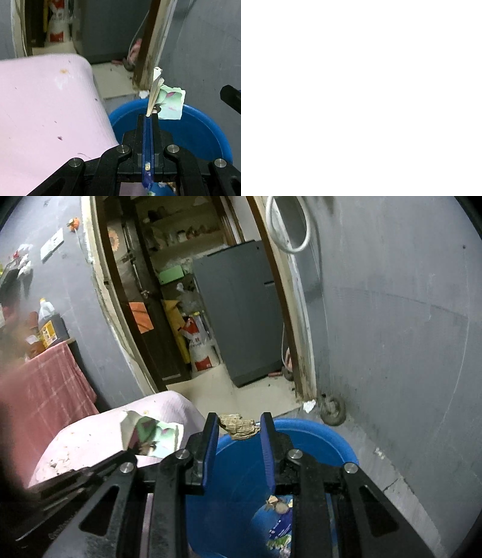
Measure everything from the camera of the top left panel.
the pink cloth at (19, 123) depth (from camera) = 15.9 centimetres
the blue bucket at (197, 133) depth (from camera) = 33.7 centimetres
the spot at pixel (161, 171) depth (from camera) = 6.9 centimetres
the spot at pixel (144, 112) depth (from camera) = 36.6 centimetres
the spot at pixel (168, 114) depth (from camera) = 14.3 centimetres
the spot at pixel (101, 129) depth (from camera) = 17.5 centimetres
